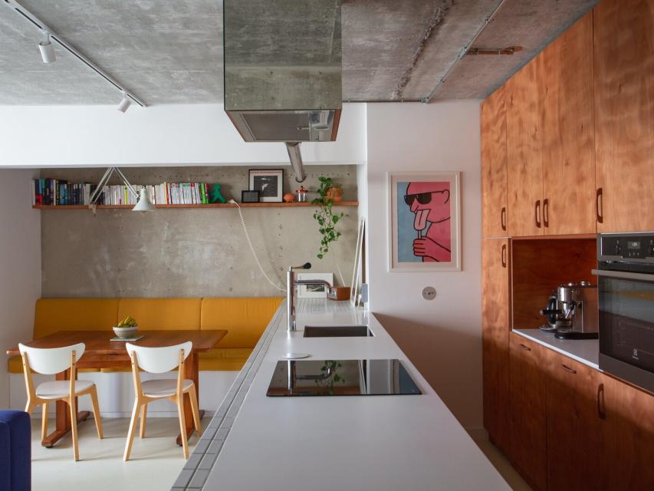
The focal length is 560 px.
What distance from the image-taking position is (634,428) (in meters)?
2.05

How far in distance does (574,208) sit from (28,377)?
146 inches

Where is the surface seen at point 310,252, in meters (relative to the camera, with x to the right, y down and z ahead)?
(-0.16, 0.07, 5.47)

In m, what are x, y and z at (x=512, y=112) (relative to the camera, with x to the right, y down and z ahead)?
(1.10, -0.79, 3.33)

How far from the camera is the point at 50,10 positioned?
2486mm

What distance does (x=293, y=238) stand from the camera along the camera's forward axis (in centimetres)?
547

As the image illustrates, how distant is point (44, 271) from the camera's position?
5487 millimetres

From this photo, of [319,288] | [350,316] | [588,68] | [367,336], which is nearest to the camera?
[588,68]

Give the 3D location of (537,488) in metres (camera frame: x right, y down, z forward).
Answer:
(1.13, 1.30, 3.01)

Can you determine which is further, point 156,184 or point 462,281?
point 156,184

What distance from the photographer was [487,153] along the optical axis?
3893 mm

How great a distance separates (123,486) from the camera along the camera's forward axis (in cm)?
340

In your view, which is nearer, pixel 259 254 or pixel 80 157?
pixel 80 157

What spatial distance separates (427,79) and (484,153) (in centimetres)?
73

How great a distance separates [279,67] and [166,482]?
2652 millimetres

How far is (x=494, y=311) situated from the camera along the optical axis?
379 cm

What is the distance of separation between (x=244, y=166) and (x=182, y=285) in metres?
1.31

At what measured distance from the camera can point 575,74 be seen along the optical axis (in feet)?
8.13

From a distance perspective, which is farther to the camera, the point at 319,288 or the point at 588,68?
the point at 319,288

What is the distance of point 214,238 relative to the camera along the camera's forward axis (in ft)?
18.0

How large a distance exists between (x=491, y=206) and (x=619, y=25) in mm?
1813

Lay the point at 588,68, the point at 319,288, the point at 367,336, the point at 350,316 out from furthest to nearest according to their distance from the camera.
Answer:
1. the point at 319,288
2. the point at 350,316
3. the point at 367,336
4. the point at 588,68

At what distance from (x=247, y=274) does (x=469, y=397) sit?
244 centimetres
